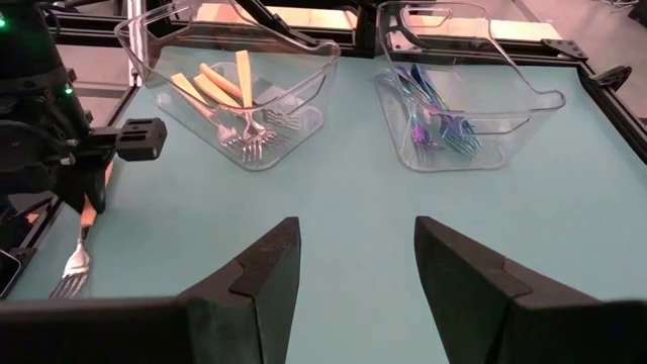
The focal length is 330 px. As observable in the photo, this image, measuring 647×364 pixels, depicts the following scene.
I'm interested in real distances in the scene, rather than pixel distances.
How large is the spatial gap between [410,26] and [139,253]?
0.547m

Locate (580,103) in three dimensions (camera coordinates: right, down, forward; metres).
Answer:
(0.413, -0.122, 0.519)

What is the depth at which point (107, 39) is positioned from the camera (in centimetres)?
57.4

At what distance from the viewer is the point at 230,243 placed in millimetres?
344

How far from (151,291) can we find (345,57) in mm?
467

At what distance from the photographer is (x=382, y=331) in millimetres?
296

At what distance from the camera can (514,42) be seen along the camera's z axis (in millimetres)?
607

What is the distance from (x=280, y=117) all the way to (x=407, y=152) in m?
0.181

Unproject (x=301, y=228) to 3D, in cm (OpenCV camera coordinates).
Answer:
(-2.1, 5.2, 35.9)

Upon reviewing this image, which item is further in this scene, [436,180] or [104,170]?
[436,180]

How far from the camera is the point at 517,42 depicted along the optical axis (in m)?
0.607

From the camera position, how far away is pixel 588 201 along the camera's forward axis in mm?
398

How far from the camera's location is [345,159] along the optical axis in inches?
16.74

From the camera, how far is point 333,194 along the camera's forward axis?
0.389 m

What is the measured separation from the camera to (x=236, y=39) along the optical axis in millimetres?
576

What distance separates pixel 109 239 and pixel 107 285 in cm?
5.2

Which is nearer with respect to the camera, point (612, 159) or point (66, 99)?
point (66, 99)

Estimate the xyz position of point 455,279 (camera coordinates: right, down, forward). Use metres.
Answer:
(0.032, 0.023, 0.077)

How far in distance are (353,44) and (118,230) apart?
1.510ft

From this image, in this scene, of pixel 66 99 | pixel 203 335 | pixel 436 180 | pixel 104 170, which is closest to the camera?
pixel 203 335

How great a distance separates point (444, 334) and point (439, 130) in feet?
1.339

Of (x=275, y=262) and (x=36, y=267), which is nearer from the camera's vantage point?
(x=275, y=262)

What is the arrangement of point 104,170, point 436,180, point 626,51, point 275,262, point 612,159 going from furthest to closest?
1. point 626,51
2. point 612,159
3. point 436,180
4. point 104,170
5. point 275,262
